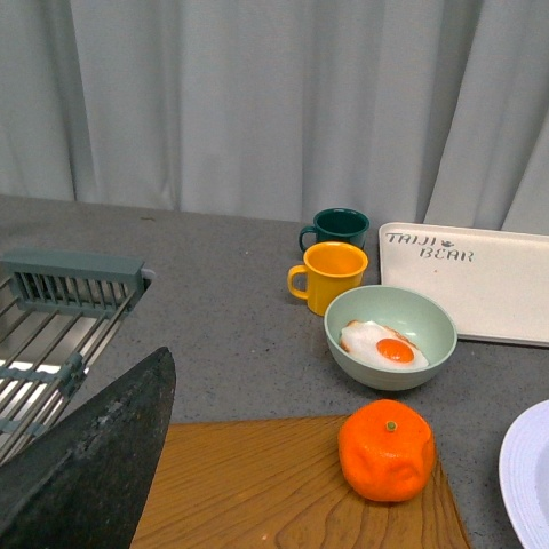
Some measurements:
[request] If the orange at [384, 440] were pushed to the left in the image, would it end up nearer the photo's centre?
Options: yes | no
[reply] yes
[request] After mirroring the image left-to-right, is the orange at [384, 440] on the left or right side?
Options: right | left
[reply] left
